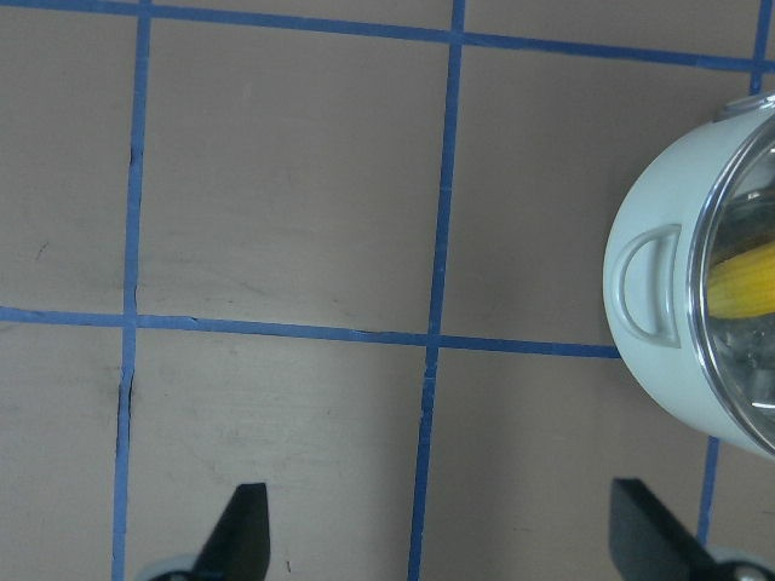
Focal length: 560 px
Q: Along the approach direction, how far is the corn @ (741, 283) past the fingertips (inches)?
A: 8.6 in
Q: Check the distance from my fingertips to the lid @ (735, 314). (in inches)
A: 12.2 in
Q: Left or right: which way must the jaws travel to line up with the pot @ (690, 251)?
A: right
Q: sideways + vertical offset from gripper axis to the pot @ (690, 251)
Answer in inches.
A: 6.1 in to the right, 2.5 in up
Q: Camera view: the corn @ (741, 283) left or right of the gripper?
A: right
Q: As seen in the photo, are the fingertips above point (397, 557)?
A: yes
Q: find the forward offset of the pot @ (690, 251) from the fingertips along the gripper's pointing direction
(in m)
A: 0.161 m
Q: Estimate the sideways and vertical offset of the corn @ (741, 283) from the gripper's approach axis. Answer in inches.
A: 8.8 in to the right, 1.6 in up
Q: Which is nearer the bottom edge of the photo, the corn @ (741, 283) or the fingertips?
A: the fingertips
